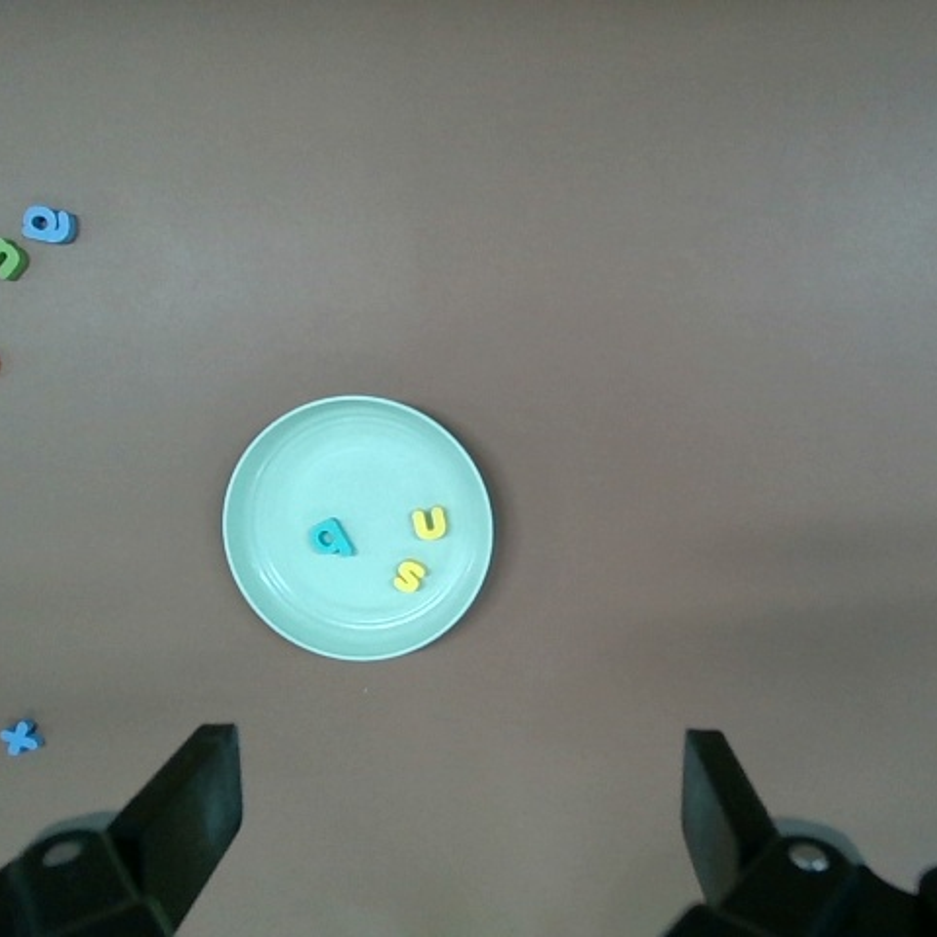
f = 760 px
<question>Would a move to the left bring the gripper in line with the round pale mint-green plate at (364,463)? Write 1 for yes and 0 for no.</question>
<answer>1</answer>
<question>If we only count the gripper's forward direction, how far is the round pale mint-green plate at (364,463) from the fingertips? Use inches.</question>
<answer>16.1</answer>
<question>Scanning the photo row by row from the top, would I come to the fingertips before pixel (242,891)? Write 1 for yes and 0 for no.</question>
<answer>1</answer>
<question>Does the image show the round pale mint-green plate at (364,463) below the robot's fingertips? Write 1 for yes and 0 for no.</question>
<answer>0</answer>
